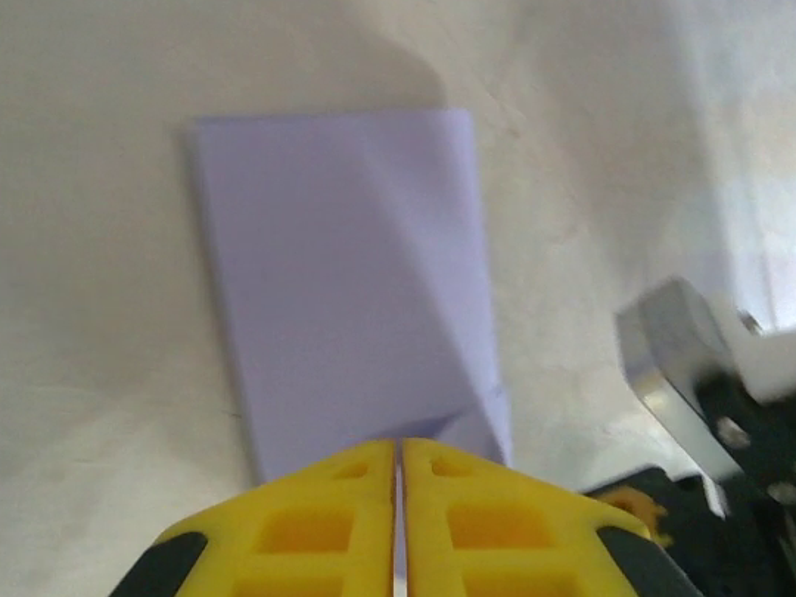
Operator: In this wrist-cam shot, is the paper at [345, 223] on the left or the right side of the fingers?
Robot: The paper at [345, 223]? left.
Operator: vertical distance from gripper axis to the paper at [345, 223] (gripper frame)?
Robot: Target offset 0.4 inches up.
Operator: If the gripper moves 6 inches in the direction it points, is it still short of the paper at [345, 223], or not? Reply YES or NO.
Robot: NO.
